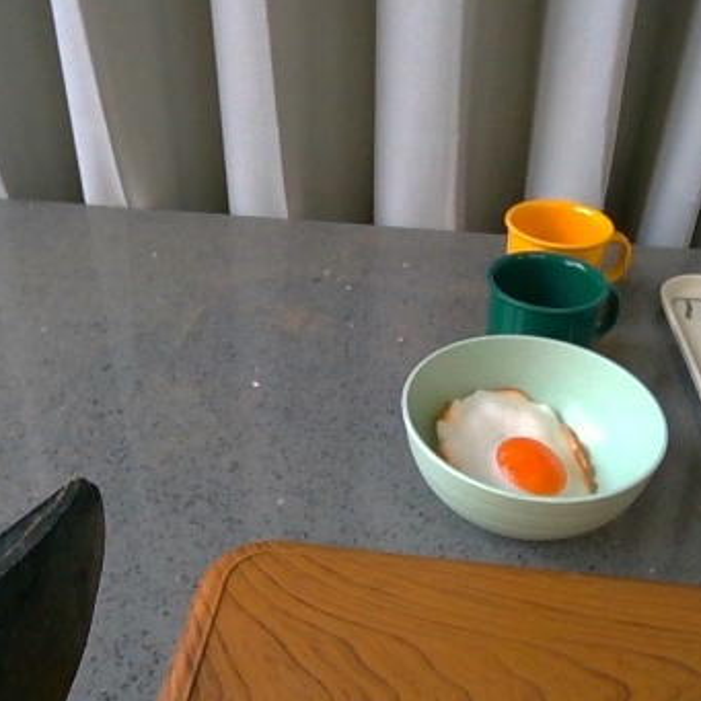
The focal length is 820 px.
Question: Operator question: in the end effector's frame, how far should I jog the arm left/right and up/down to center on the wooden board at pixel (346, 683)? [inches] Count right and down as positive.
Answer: -0.4, 8.2

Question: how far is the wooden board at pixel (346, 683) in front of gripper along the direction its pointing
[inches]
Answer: 5.2

